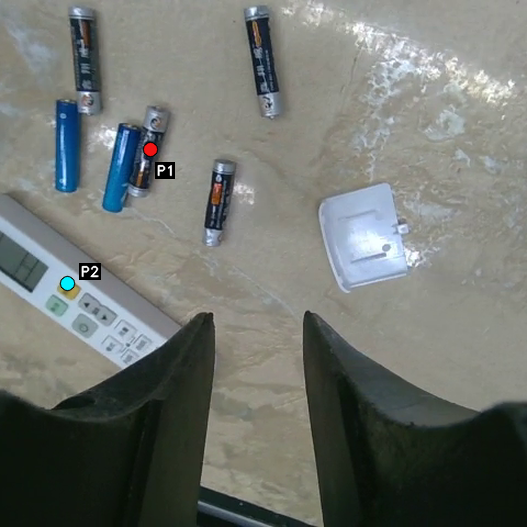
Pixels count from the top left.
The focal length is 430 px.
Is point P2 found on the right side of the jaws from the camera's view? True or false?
False
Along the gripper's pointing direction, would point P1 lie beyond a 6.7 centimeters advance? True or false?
True
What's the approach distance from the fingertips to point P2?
Looks like 5.4 centimeters.
